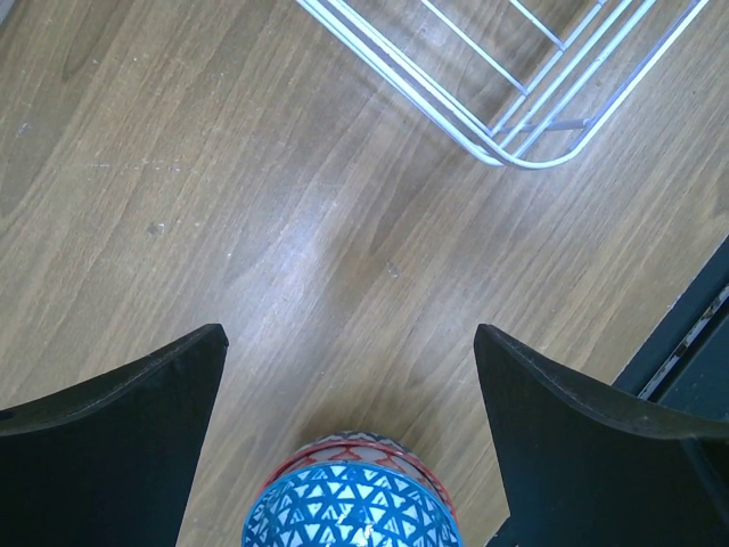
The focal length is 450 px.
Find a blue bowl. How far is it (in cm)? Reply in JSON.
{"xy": [333, 504], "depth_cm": 20.3}
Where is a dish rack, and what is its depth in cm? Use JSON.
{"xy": [525, 76], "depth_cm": 26.4}
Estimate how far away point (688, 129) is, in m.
0.27
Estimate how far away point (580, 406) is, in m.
0.08
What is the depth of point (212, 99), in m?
0.27
